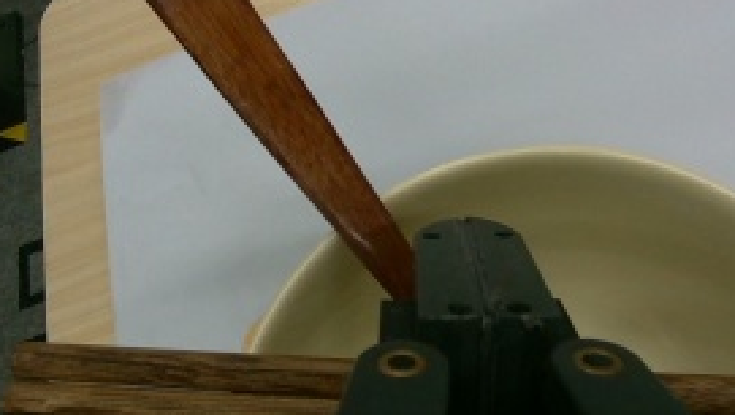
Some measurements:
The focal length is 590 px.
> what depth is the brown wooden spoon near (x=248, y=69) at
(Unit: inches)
about 4.6 in
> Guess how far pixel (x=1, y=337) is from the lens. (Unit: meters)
about 1.011 m
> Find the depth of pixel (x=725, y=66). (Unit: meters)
about 0.190 m
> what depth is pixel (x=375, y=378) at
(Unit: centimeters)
about 6.7 cm
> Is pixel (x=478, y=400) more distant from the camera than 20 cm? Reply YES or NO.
NO
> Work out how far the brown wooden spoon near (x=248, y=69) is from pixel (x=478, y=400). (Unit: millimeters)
about 75 mm
